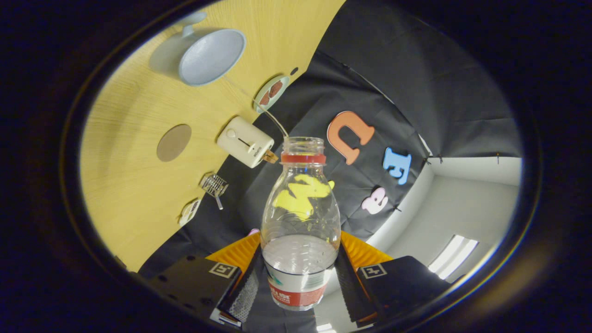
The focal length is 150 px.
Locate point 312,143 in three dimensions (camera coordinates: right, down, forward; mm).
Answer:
(8, -22, 100)

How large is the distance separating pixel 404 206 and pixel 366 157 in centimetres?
118.4

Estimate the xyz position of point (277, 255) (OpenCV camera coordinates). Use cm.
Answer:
(-1.6, 6.9, 9.2)

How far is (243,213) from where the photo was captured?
84.3 cm

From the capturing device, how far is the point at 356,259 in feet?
0.273

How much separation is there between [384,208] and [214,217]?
130.1 cm

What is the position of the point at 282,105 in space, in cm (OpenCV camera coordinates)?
(-9.1, -39.7, 72.0)

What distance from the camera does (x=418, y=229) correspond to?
154.7 centimetres

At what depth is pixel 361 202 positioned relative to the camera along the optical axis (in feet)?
3.385

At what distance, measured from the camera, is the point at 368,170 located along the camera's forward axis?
3.168 ft

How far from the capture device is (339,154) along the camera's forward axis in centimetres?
87.9

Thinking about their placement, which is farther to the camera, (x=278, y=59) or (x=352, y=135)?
(x=352, y=135)

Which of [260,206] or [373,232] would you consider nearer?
[260,206]

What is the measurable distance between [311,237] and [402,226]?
228.3 centimetres

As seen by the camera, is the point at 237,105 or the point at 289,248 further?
the point at 237,105

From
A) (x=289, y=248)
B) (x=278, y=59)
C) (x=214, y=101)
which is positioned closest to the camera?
(x=289, y=248)

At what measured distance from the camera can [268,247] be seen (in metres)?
0.097

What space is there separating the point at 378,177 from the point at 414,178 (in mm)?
500

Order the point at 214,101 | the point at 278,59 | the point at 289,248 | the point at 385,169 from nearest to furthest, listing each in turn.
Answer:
the point at 289,248, the point at 214,101, the point at 278,59, the point at 385,169

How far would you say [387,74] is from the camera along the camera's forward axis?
0.616m

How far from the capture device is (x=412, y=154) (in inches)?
40.76

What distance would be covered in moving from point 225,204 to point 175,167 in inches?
22.99

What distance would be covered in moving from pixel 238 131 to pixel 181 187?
28.0 centimetres
